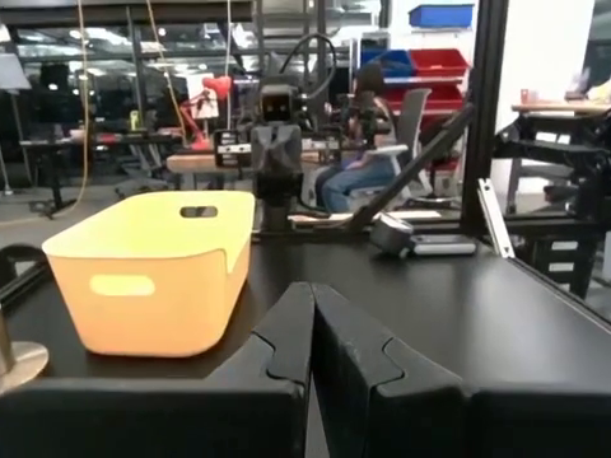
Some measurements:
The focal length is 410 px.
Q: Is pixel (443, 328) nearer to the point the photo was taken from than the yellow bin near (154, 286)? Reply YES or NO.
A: NO
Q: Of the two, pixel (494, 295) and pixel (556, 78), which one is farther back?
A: pixel (556, 78)
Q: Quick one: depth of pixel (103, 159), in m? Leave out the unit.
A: 3.90
